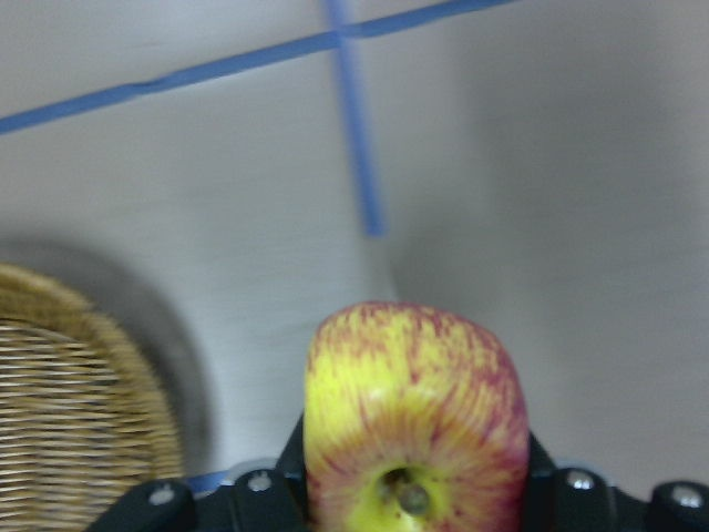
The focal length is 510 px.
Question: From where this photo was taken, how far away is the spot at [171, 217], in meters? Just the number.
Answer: 0.289

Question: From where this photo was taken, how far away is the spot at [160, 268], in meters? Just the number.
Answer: 0.290

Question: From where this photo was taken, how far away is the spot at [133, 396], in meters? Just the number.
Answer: 0.282

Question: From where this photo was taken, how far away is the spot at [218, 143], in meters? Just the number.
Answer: 0.288

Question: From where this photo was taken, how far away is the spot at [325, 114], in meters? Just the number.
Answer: 0.287

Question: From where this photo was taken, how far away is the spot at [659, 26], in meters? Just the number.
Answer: 0.285

